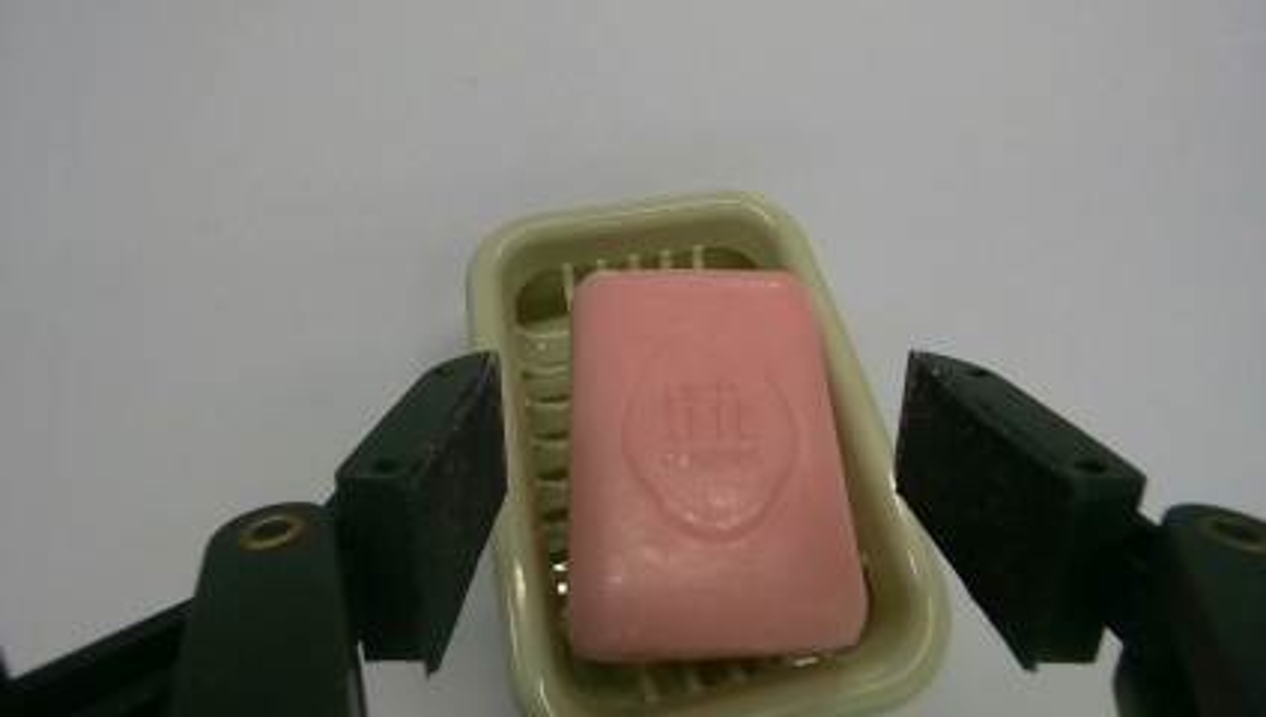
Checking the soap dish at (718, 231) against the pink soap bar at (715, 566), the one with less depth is the pink soap bar.
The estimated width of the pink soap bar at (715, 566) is two inches.
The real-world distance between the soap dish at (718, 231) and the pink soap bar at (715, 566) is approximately four inches.
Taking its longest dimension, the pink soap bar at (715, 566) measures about three inches.
